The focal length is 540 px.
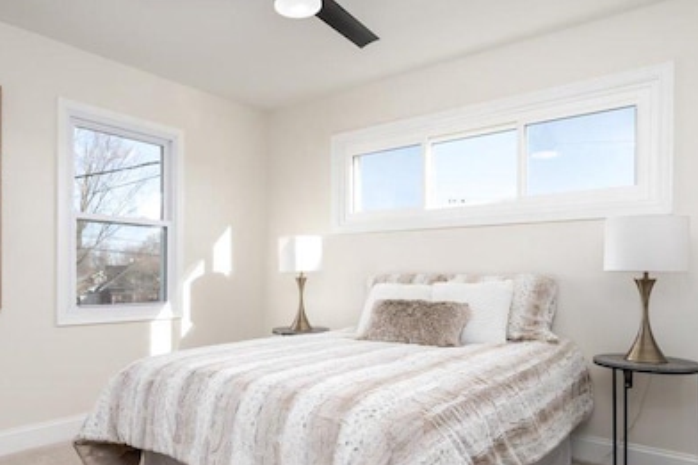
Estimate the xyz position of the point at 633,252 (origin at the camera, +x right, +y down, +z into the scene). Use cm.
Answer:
(133, 10, 272)

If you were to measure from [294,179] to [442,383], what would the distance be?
3067 mm

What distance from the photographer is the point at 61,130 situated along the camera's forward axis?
3.43 meters

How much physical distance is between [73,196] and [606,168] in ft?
11.0

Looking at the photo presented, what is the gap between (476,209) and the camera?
3793mm

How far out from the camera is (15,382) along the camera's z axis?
3076 millimetres

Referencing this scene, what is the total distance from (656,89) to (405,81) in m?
1.61

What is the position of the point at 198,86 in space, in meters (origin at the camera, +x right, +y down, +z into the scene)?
(-1.20, -1.14, 4.32)

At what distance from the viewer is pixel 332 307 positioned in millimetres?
4419

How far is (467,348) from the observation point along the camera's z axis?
2.86 metres

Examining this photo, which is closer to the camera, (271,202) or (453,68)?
(453,68)

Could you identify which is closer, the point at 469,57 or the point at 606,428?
the point at 606,428

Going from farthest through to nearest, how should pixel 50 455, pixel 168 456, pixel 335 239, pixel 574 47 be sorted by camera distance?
pixel 335 239
pixel 574 47
pixel 50 455
pixel 168 456

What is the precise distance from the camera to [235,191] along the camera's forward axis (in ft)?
15.4

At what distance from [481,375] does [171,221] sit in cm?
281

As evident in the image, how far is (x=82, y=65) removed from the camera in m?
3.59

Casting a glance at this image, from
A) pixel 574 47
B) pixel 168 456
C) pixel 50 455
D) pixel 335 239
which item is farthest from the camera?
pixel 335 239

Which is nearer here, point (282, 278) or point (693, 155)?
point (693, 155)

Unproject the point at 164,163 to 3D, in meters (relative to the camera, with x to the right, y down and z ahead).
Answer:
(-1.45, -0.54, 4.20)

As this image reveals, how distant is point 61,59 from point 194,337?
2.19 m

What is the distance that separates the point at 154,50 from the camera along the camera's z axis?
3.63 metres

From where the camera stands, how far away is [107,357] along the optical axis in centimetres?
359

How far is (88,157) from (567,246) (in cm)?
318
